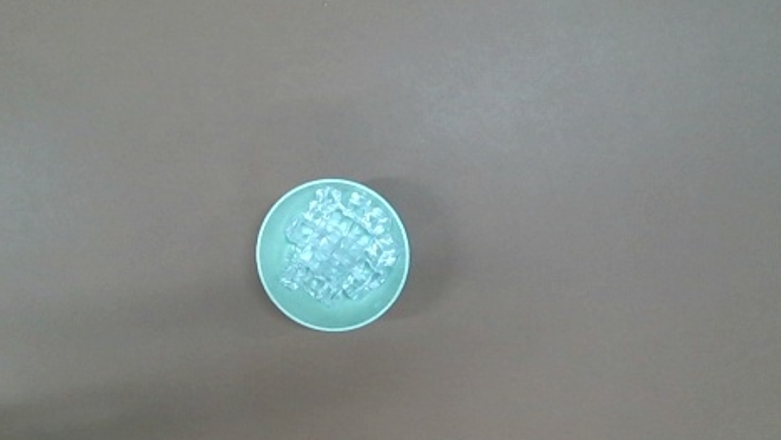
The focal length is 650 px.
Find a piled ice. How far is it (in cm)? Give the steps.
Pixel: (342, 251)
Endpoints: (290, 241), (398, 252)
Apparent size = sqrt((398 - 290)**2 + (252 - 241)**2) = 109 px
Real size ~ 10.0 cm
Depth = focal length * real size / apparent size = 650 * 10.0 / 109 = 59.6 cm
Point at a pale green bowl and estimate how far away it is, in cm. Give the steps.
Pixel: (345, 317)
Endpoints: (256, 255), (408, 255)
Apparent size = 408 - 256 = 152 px
Real size ~ 13.5 cm
Depth = focal length * real size / apparent size = 650 * 13.5 / 152 = 57.7 cm
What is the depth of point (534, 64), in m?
0.584
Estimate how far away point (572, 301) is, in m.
0.616
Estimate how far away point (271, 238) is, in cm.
58.1
